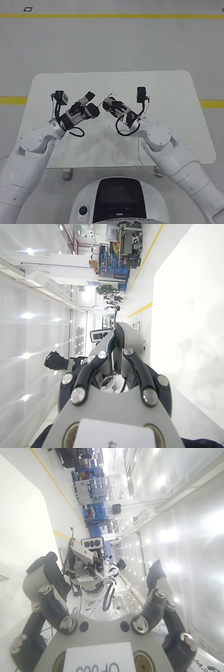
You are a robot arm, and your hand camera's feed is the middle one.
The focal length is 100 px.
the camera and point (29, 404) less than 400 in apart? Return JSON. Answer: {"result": true}
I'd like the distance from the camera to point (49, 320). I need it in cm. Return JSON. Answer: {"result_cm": 577.8}
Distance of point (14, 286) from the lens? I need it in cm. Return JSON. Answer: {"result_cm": 403.7}
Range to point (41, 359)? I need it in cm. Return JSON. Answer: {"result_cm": 535.3}
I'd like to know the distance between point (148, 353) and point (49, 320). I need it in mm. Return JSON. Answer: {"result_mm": 5968}
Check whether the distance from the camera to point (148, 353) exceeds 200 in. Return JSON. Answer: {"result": false}
